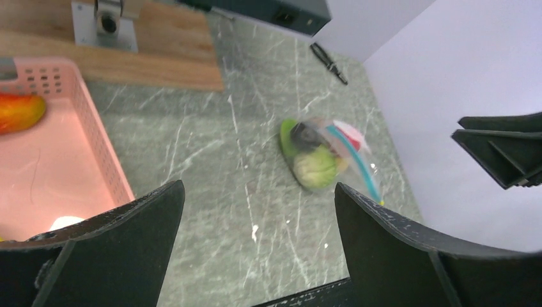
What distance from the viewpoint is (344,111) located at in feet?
2.800

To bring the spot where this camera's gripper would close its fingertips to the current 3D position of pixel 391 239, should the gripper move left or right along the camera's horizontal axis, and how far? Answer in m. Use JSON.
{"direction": "right", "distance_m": 0.041}

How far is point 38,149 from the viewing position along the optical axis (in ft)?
1.275

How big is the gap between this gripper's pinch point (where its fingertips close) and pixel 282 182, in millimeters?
461

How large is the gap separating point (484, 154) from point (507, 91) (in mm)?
548

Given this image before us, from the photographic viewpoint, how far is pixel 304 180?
604 mm

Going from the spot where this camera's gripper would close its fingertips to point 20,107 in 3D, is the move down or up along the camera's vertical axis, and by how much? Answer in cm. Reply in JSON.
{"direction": "up", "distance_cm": 8.2}

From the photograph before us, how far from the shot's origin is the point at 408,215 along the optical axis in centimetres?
81.2

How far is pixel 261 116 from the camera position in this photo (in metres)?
0.657

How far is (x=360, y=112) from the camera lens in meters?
0.900

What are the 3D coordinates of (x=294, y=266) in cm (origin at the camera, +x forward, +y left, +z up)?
(53.7, -4.8, -21.7)

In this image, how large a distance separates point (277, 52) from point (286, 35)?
0.100 metres

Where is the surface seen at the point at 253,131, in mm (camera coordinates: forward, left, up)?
(623, 38, 54)

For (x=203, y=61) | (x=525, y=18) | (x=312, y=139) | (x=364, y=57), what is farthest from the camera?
(x=364, y=57)

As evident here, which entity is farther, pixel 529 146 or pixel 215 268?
pixel 215 268

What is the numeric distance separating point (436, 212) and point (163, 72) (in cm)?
83.6

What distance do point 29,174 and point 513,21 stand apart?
1.058m

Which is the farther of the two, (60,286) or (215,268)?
(215,268)

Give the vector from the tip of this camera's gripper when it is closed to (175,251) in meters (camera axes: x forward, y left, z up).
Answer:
(0.285, 0.144, -0.134)

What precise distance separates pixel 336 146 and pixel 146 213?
50.5 cm

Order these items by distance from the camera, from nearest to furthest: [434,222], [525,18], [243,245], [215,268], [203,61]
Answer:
[215,268] < [243,245] < [203,61] < [525,18] < [434,222]

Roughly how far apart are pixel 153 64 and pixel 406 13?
0.794 meters

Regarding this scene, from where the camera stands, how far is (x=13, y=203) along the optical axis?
1.156 ft

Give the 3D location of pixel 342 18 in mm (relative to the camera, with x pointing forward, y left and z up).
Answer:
(849, -223, 422)

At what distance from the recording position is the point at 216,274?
452 millimetres

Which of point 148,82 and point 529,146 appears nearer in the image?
point 529,146

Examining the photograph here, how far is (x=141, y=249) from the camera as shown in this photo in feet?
0.327
